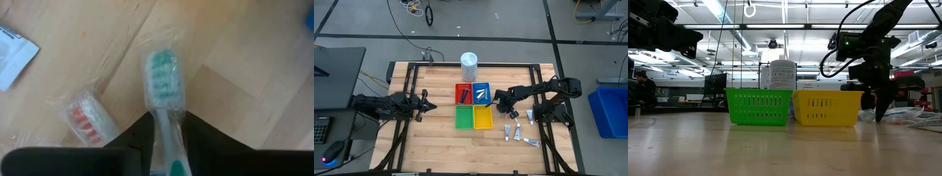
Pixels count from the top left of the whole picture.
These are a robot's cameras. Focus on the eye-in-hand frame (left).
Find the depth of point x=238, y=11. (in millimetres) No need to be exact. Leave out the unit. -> 100
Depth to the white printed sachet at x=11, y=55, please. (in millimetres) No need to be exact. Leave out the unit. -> 101
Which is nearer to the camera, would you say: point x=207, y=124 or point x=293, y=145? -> point x=207, y=124
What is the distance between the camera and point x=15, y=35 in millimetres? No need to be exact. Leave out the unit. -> 99
